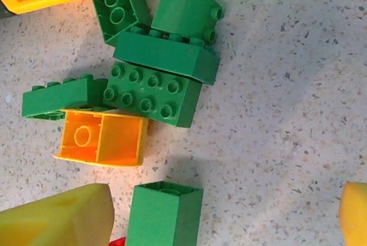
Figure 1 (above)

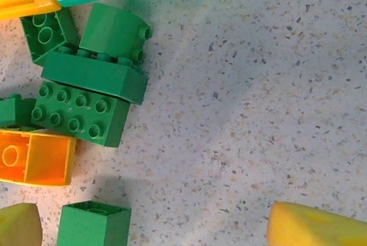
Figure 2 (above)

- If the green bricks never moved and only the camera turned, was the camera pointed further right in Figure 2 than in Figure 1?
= yes
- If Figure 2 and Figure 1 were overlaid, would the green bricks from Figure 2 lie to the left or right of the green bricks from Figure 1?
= left
